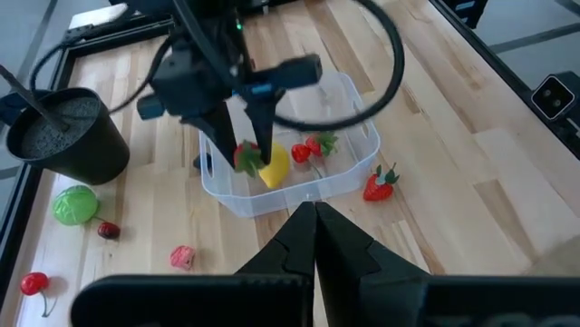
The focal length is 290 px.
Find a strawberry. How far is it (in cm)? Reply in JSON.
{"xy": [381, 182], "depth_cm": 35.4}
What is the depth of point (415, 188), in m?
0.35
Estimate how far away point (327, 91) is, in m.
0.46
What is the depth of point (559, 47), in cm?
140.6
